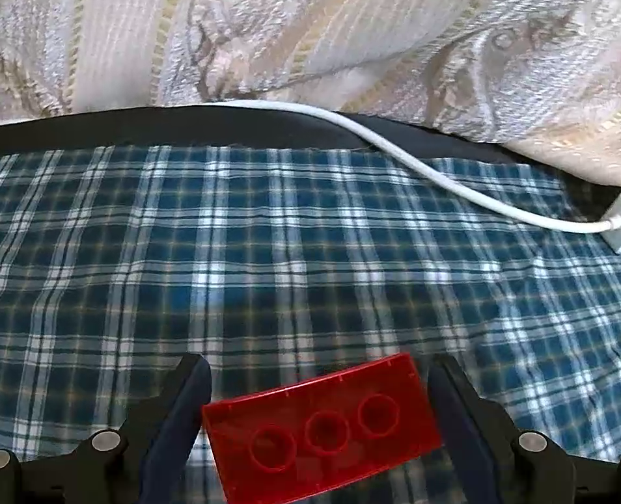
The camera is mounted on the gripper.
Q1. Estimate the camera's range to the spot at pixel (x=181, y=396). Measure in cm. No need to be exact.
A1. about 9 cm

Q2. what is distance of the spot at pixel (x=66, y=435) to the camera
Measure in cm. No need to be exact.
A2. about 12 cm

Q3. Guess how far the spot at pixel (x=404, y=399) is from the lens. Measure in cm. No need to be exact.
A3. about 11 cm

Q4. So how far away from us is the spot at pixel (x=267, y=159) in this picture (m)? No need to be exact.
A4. about 0.24 m

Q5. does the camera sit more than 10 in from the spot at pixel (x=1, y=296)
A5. no

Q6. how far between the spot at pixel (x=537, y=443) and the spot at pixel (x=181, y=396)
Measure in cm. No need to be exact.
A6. about 8 cm

